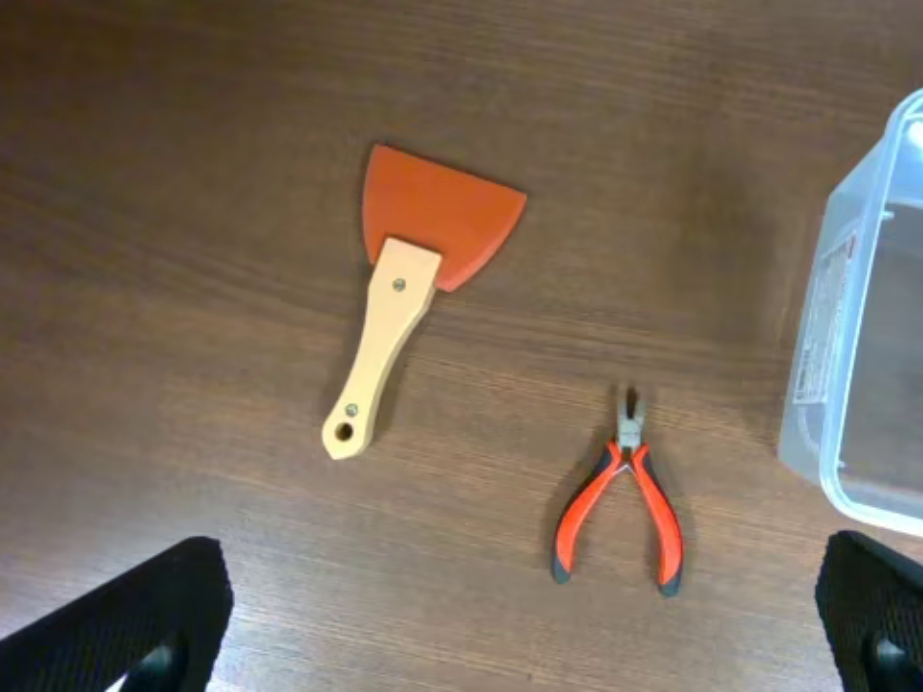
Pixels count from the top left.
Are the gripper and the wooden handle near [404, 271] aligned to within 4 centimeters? No
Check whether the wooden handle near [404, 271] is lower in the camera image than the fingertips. No
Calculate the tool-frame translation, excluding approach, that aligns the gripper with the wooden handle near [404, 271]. Left by 7.1 centimeters, then down by 4.7 centimeters
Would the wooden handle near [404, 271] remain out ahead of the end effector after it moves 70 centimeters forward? No
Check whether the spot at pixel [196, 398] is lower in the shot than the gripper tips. No
